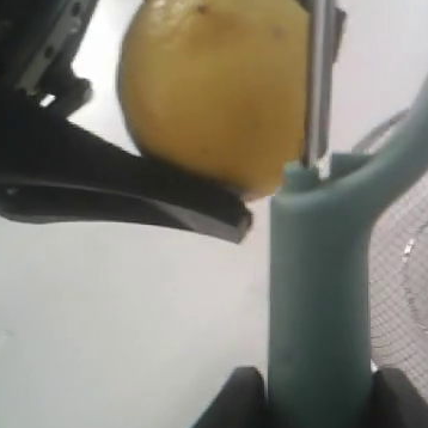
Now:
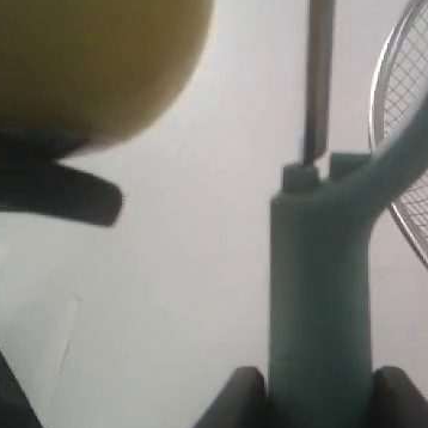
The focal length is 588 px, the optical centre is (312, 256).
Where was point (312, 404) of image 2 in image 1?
moved
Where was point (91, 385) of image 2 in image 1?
[9, 413]
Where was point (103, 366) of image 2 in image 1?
[25, 396]
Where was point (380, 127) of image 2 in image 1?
hidden
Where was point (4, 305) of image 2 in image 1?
out of view
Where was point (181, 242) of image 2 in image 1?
[124, 292]
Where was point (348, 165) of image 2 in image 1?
moved
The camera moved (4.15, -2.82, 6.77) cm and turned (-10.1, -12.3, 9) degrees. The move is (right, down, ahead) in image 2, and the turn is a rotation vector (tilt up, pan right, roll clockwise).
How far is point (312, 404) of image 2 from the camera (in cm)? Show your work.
Match in image 1: it moved, so can't triangulate
Depth by eye ≈ 9.9 cm
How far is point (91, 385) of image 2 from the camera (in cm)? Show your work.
Match in image 1: (9, 413)
Lens distortion: small
With the camera's turn undone = (9, 413) rotated by (10.1, 12.3, -9) degrees = (179, 329)
Shift in x = 179 - 91 = 88 px
Pixels from centre = 179 - 312 = -133 px
Depth = (focal length × move right - pixels from centre × move ahead) / shift = (588 × 4.15 - (-133) × 6.77) / 88 = (2440.2 - (-900.41)) / 88 = 3340.61 / 88 = 38.0 cm
